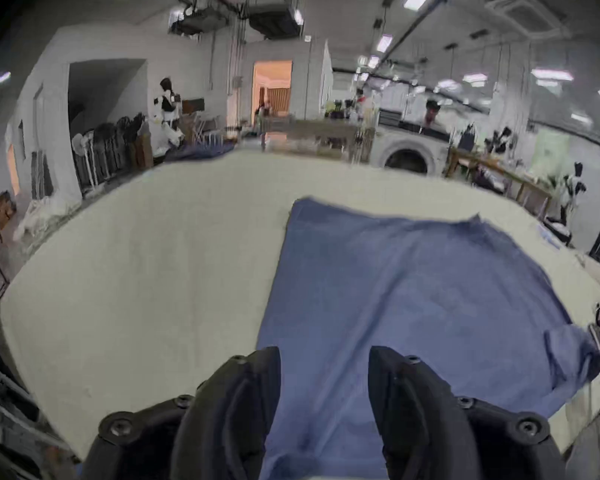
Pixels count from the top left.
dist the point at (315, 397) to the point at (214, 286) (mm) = 188
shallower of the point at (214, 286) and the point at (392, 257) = point at (214, 286)
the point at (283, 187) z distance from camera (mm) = 584
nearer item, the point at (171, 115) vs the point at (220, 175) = point at (220, 175)
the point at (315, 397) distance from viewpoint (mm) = 169
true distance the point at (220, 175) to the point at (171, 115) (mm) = 3431
